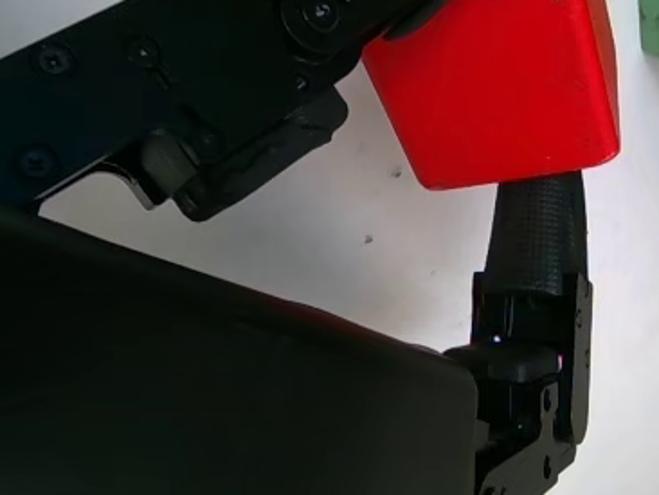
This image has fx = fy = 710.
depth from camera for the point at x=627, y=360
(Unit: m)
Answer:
0.378 m.
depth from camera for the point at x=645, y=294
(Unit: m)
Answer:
0.351 m.
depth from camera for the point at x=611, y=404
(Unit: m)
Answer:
0.395 m.
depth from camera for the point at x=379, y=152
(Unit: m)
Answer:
0.225 m.
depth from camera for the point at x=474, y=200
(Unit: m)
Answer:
0.257 m.
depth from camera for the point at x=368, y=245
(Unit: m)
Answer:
0.244 m.
